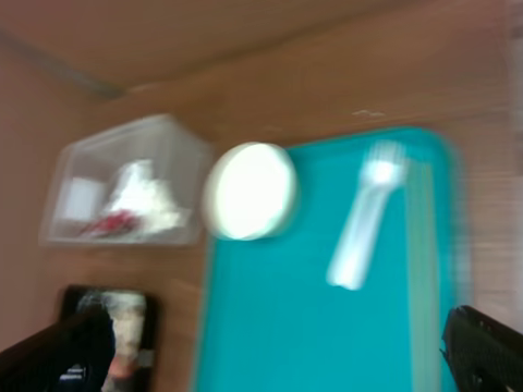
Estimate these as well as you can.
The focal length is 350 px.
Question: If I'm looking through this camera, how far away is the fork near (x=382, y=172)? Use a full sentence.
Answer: The estimated depth of the fork near (x=382, y=172) from the camera is 0.379m.

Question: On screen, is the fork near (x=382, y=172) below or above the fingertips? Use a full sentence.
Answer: In the frame, the fork near (x=382, y=172) is above the fingertips.

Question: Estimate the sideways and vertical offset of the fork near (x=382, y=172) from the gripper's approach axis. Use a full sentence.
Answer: The sideways and vertical offset from the gripper's axis to the fork near (x=382, y=172) is 0.109m right and 0.065m down.

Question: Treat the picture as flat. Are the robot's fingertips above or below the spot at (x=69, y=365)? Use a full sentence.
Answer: In the picture, the robot's fingertips are above the spot at (x=69, y=365).

